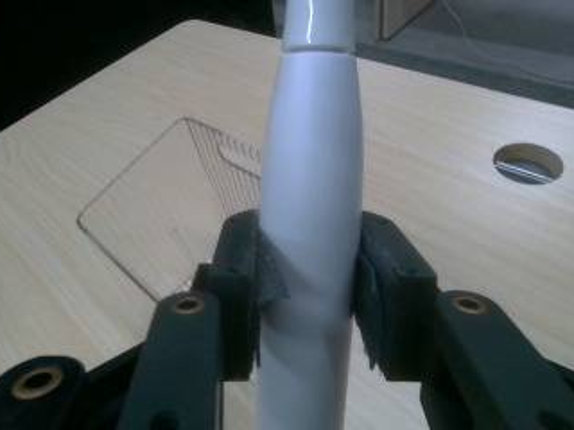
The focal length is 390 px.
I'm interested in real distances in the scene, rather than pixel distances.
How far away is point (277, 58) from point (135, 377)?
0.50 m

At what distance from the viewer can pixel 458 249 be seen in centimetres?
28.6

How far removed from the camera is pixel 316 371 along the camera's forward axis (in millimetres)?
90

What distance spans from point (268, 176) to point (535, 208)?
0.28 m

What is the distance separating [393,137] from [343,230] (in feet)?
1.01

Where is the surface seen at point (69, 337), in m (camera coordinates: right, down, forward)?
(-0.164, 0.093, 0.285)

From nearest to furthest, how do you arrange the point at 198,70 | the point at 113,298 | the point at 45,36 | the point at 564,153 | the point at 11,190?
the point at 113,298, the point at 564,153, the point at 11,190, the point at 198,70, the point at 45,36

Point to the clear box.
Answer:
[167, 210]

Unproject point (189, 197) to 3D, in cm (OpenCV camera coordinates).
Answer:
(-6.7, -1.2, 26.2)

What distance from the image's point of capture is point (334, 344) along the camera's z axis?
9.0cm

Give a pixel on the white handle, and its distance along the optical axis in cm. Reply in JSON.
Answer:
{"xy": [311, 235], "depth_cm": 8.5}

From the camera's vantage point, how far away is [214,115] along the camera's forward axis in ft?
1.44

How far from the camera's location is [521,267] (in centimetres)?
27.1

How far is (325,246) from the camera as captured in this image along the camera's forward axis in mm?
85

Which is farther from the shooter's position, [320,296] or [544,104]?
[544,104]

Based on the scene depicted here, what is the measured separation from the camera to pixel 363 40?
1709 mm

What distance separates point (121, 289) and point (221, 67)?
328 mm

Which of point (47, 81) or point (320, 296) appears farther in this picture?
point (47, 81)

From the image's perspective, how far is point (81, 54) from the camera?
24.20 inches
